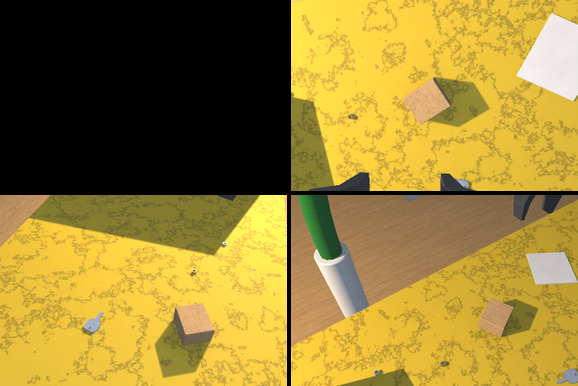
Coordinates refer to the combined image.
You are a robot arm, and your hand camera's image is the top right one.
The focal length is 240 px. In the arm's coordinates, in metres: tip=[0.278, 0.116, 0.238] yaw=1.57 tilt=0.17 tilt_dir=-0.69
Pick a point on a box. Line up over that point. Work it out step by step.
Box: at (426, 101)
Going straight down, the gripper lands at: (431, 103)
Error right in the picture ≈ -0.009 m
Error up in the picture ≈ 0.004 m
Picture right, in the arm's axes = (cos(yaw), sin(yaw)) = (cos(1.57), sin(1.57)) = (0.001, 1.000)
Picture up, in the arm's axes = (-sin(yaw), cos(yaw)) = (-1.000, 0.001)
Move = error right × picture right + error up × picture up = -0.009 × (0.001, 1.000) + 0.004 × (-1.000, 0.001) = (-0.004, -0.009) m
Goal = tip + move = (0.278, 0.116) + (-0.004, -0.009) = (0.274, 0.107) m
Distance to move = √((-0.004)² + (-0.009)²) = 0.010 m
Lined up already (within 0.02 m)? 0.010 < 0.02, so yes
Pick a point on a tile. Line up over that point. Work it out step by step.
Tile: at (564, 57)
Going straight down, the gripper lands at: (431, 103)
Error right in the picture ≈ 0.207 m
Error up in the picture ≈ 0.075 m
Picture right, in the arm's axes = (cos(yaw), sin(yaw)) = (cos(1.57), sin(1.57)) = (0.001, 1.000)
Picture up, in the arm's axes = (-sin(yaw), cos(yaw)) = (-1.000, 0.001)
Move = error right × picture right + error up × picture up = 0.207 × (0.001, 1.000) + 0.075 × (-1.000, 0.001) = (-0.075, 0.207) m
Goal = tip + move = (0.278, 0.116) + (-0.075, 0.207) = (0.203, 0.323) m
Distance to move = √((-0.075)² + 0.207²) = 0.220 m
Lined up already (within 0.02 m)? 0.220 ≥ 0.02, so no
